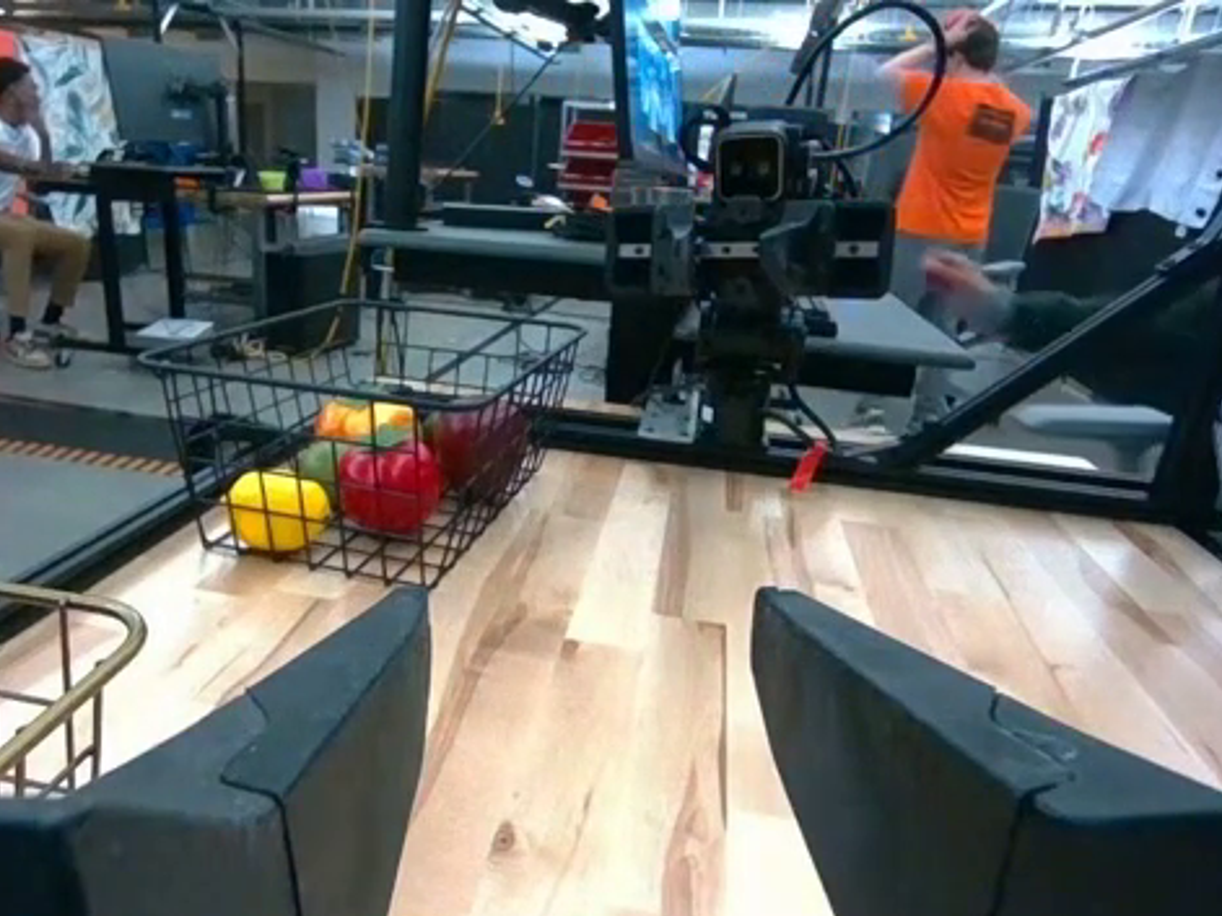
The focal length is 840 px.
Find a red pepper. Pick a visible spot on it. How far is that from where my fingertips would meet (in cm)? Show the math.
Where the fingertips would meet: pixel (596, 622), depth: about 11.0 cm
Red pepper: pixel (393, 468), depth: about 54.7 cm
Ahead = object depth - fingertip depth = 54.7 - 11.0 = 43.7 cm
Right of the fingertips: about -9.2 cm
Down from the fingertips: about -2.4 cm
Distance = sqrt(ahead^2 + right^2 + down^2) = sqrt(43.7^2 + (-9.2)^2 + (-2.4)^2) = 44.7 cm
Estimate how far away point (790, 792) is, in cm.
9.4
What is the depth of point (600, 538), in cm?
59.3
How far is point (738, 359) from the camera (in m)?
0.716
